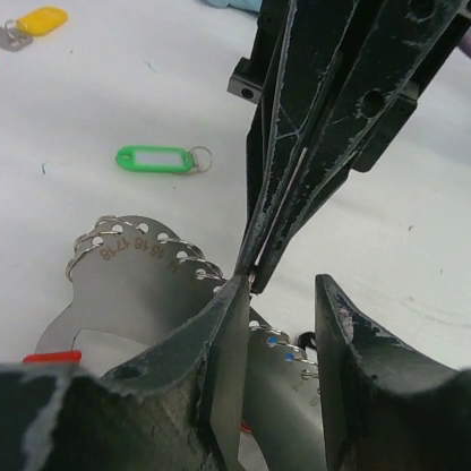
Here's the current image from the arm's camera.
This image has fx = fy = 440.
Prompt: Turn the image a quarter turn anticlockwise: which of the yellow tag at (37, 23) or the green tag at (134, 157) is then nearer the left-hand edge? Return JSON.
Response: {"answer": "the yellow tag"}

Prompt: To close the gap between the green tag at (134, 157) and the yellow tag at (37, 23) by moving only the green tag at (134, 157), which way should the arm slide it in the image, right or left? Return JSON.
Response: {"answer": "left"}

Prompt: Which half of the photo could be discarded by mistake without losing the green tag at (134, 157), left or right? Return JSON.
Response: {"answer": "right"}

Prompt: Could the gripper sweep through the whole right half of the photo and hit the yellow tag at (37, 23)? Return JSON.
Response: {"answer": "no"}

